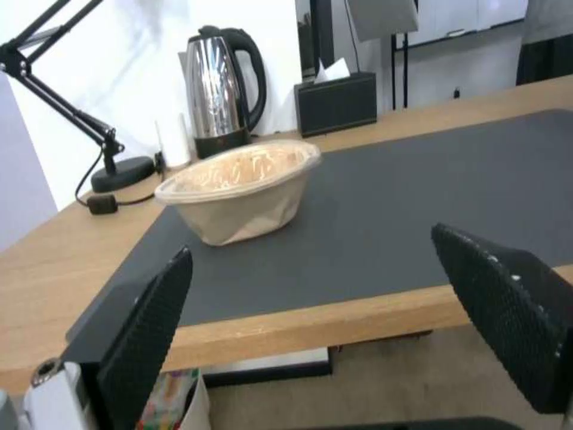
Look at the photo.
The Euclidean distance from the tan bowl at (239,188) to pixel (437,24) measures 2739 mm.
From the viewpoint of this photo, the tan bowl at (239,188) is 303 mm away.
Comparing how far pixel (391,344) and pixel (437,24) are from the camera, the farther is pixel (437,24).
